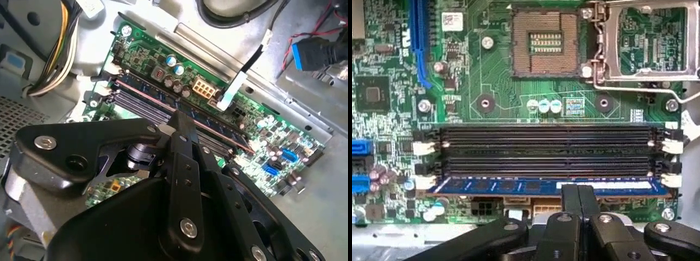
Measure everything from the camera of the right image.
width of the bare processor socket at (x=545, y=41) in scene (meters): 0.039
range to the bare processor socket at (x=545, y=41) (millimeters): 207
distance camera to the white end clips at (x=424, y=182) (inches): 7.9
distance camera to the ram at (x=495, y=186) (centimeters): 19.8
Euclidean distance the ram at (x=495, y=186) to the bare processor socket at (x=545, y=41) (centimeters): 9.3
